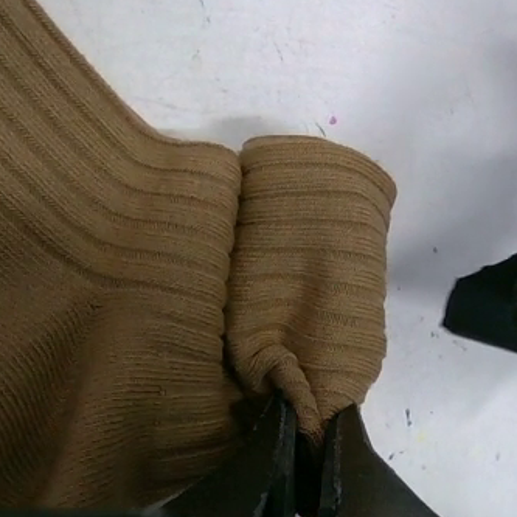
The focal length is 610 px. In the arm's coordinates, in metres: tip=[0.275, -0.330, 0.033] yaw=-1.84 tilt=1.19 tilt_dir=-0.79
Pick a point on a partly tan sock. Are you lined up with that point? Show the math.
Partly tan sock: at (306, 283)
Going straight down, the gripper lands at: (270, 406)
Error right in the picture ≈ -0.013 m, after correcting for the viewing angle (in raw pixels, the point is right of the landing spot)
Error up in the picture ≈ 0.030 m
Picture right, in the arm's axes = (cos(yaw), sin(yaw)) = (cos(-1.84), sin(-1.84)) = (-0.266, -0.964)
Picture up, in the arm's axes = (-sin(yaw), cos(yaw)) = (0.964, -0.266)
Move = error right × picture right + error up × picture up = -0.013 × (-0.266, -0.964) + 0.030 × (0.964, -0.266) = (0.032, 0.005) m
New position = tip + move = (0.275, -0.330) + (0.032, 0.005) = (0.307, -0.325) m
Length of the move = √(0.032² + 0.005²) = 0.032 m
Lined up (within 0.02 m)? 0.032 ≥ 0.02, so no
